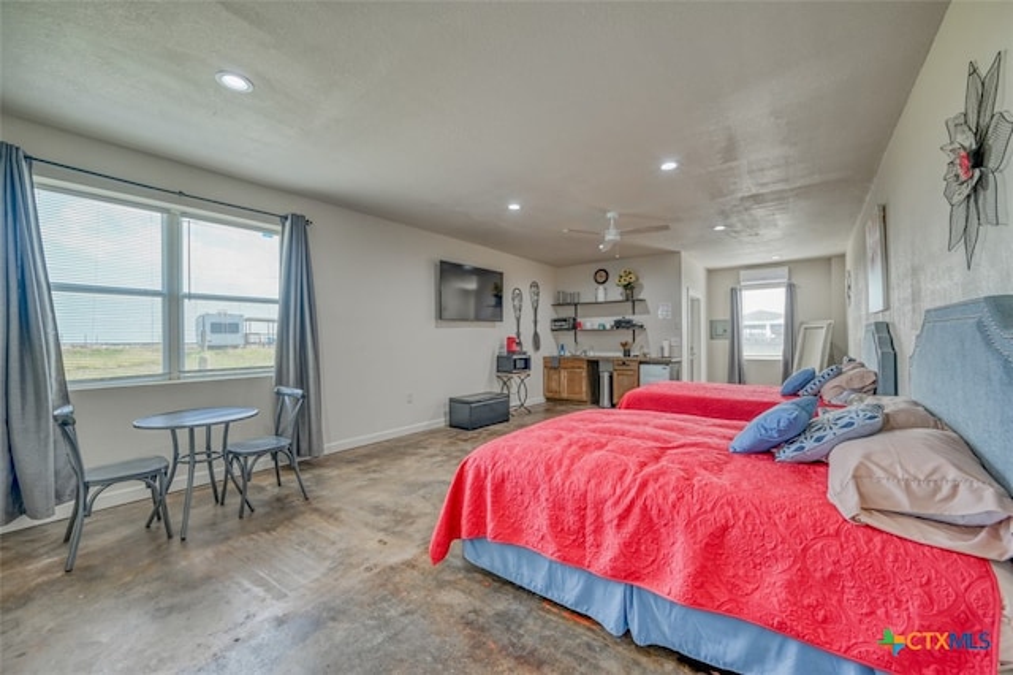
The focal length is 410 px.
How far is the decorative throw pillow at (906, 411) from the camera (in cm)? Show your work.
Edge pixels: (864, 401), (948, 429)
Real span ≈ 37.4 cm
Span in the image = √((948 - 864)² + (429 - 401)²) = 89 px
Distance from the camera = focal length · real span / span in the image = 410 · 37.4 / 89 = 172.3 cm
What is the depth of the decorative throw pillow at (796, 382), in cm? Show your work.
Edge pixels: (783, 396), (812, 367)
Real span ≈ 39.3 cm
Span in the image = √((812 - 783)² + (396 - 367)²) = 41 px
Distance from the camera = focal length · real span / span in the image = 410 · 39.3 / 41 = 393.0 cm
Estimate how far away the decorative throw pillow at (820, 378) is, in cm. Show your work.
Edge pixels: (805, 396), (837, 364)
Real span ≈ 39.7 cm
Span in the image = √((837 - 805)² + (396 - 364)²) = 45 px
Distance from the camera = focal length · real span / span in the image = 410 · 39.7 / 45 = 361.7 cm
